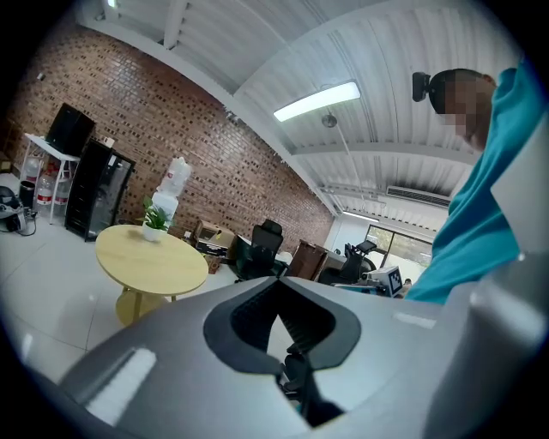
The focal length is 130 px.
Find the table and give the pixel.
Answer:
(146, 253)

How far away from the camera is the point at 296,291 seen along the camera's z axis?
83 mm

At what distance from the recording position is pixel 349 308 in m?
0.055

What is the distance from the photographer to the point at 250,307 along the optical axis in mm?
72

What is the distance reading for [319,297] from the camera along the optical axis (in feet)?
0.235

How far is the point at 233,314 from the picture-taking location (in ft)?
0.194

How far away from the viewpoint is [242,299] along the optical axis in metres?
0.070

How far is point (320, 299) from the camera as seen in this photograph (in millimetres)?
69

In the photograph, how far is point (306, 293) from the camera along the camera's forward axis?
0.255 feet
